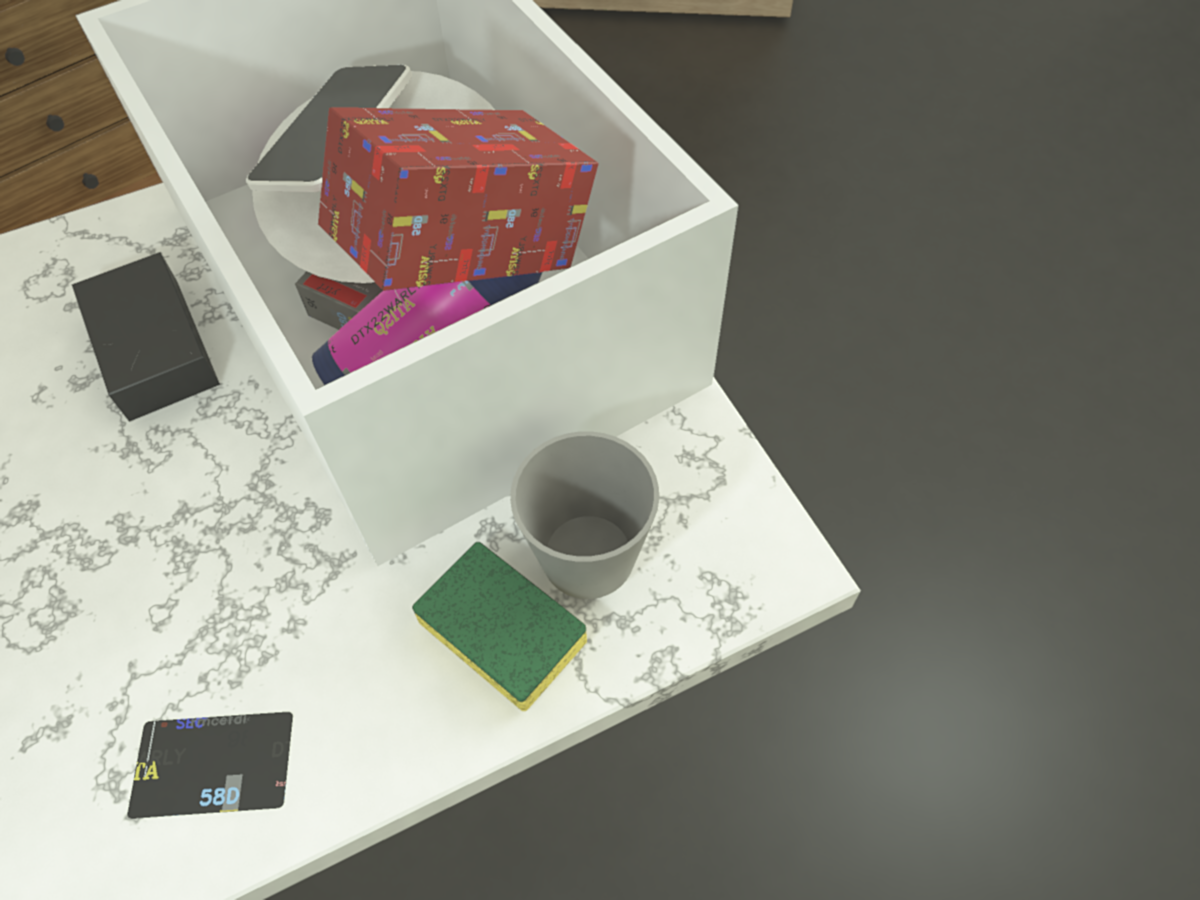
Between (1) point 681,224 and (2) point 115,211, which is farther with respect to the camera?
(2) point 115,211

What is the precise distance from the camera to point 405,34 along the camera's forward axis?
767 millimetres

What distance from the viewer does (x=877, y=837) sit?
134.1 cm

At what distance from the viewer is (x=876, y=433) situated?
1.694 m

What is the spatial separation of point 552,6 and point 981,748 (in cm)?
190.5

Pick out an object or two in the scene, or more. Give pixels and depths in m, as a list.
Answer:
- cup (585, 510): 0.615 m
- box (451, 194): 0.490 m

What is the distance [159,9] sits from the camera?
65.0 centimetres

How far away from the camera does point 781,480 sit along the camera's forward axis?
63.6cm

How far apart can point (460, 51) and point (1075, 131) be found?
70.95 inches

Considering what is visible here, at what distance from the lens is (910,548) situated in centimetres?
157.5

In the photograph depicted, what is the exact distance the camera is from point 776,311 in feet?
6.051

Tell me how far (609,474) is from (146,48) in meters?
0.441

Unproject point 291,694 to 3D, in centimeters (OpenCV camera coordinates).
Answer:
(-18.1, 14.4, 56.4)

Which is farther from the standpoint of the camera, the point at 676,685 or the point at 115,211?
the point at 115,211

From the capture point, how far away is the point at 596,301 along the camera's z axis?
527 mm

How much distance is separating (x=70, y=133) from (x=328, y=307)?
1354 millimetres

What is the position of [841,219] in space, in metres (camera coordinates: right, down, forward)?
(0.495, -0.473, 1.971)
